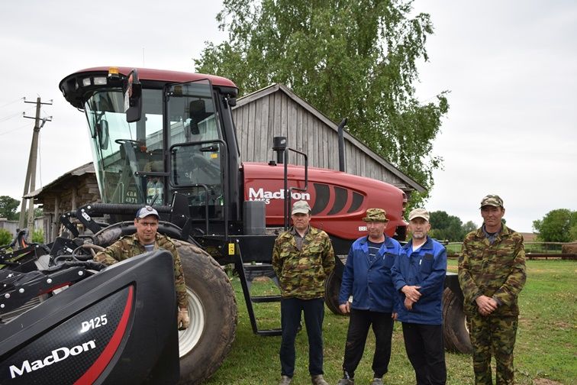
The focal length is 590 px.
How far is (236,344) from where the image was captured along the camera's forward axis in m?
7.15

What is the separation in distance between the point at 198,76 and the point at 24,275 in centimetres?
283

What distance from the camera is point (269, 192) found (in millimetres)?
6883

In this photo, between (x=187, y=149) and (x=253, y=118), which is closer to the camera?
(x=187, y=149)

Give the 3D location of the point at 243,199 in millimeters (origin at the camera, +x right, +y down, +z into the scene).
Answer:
(-511, 83, 6734)

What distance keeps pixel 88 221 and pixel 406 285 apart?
287 cm

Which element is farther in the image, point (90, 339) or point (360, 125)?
point (360, 125)

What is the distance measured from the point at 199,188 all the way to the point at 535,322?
6.22 metres

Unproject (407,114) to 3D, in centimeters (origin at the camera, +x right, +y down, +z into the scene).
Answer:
(492, -322, 2423)

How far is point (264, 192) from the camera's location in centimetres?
684

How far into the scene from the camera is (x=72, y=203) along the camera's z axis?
15258mm

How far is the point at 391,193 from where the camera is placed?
7.67m

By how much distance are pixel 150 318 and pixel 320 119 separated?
43.2 feet

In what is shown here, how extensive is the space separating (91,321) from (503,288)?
3035 millimetres

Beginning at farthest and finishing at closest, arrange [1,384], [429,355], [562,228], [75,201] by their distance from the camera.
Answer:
[562,228]
[75,201]
[429,355]
[1,384]

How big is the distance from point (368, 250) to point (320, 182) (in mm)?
2075

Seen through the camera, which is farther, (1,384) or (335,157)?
(335,157)

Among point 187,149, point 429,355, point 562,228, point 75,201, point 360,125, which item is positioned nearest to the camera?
point 429,355

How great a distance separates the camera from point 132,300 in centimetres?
348

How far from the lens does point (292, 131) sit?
631 inches

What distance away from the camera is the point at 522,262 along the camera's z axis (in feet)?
15.2

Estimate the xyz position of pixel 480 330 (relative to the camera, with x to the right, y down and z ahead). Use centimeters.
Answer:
(153, 110, 470)

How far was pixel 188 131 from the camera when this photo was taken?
20.0 ft
